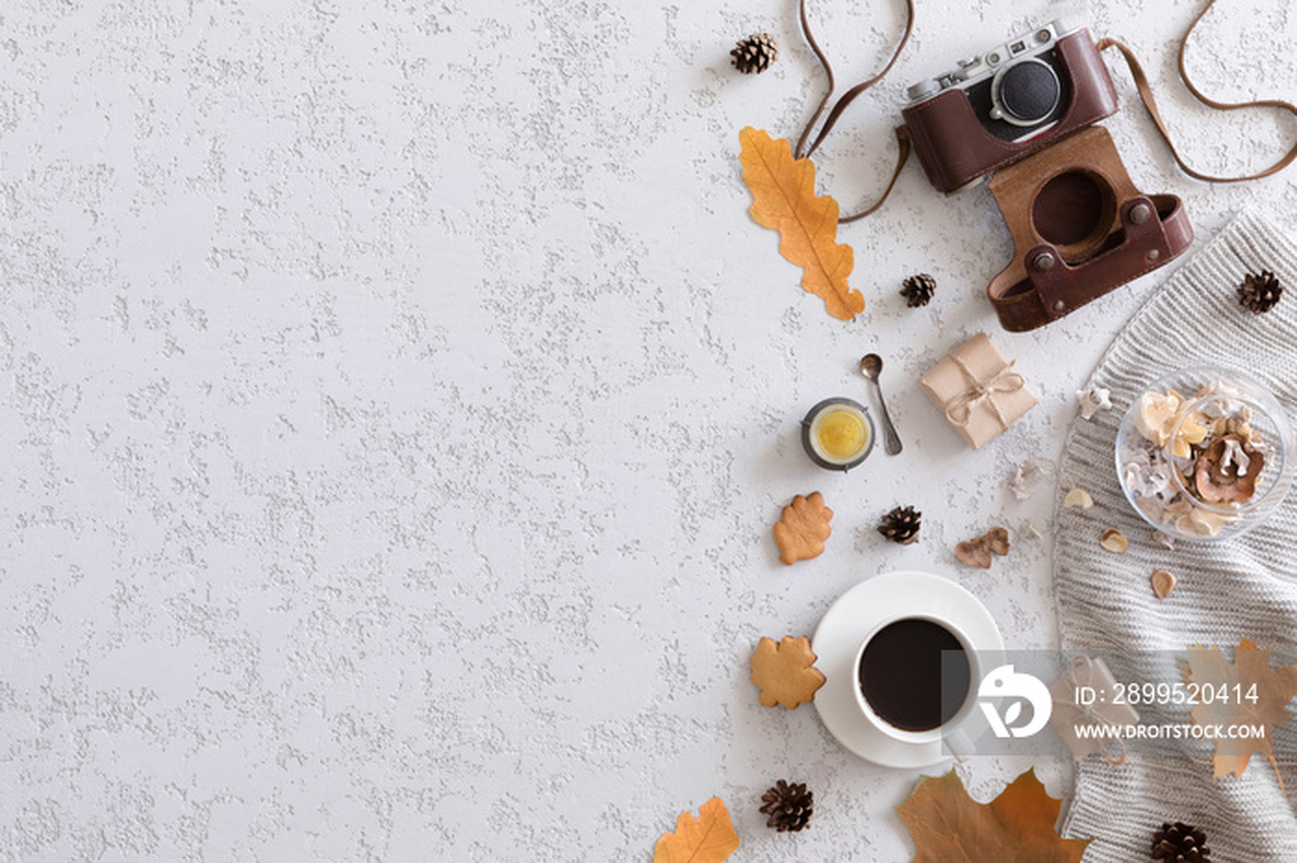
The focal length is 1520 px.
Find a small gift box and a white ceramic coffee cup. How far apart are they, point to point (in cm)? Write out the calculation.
Small gift box: pixel (979, 391), depth ≈ 104.6 cm
White ceramic coffee cup: pixel (945, 730), depth ≈ 101.1 cm
Offset across the image ≈ 22.8 cm
Depth offset = 104.6 - 101.1 = 3.5 cm
Straight-line distance = √(offset across the image² + depth offset²) = √(22.8² + 3.5²) = 23.1 cm
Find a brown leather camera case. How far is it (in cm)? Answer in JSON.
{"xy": [984, 150], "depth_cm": 101.1}
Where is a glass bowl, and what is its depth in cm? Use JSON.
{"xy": [1205, 454], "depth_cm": 102.8}
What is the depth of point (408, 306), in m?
1.045
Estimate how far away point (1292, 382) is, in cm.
105.1
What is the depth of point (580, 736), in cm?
104.2
